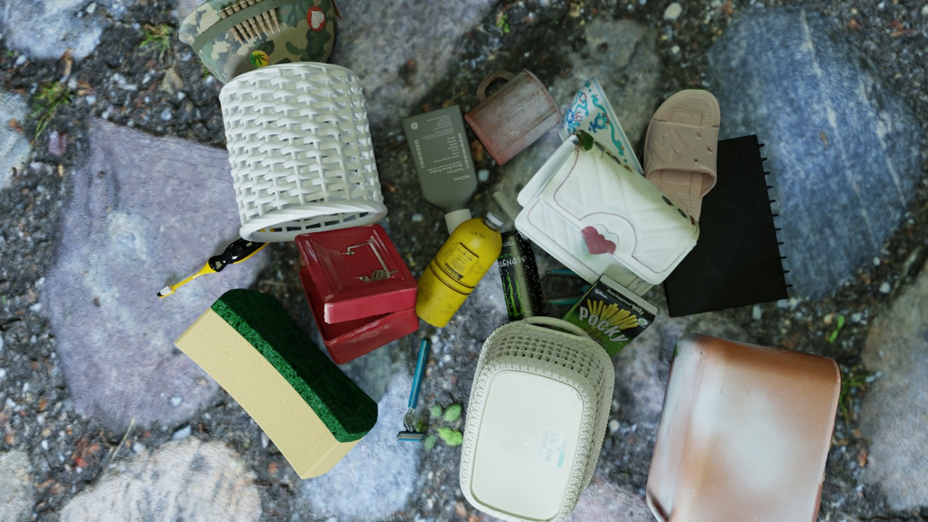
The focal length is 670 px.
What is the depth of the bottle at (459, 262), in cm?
89.3
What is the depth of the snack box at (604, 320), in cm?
86.8
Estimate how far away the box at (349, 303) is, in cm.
87.0
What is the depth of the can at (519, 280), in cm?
91.8
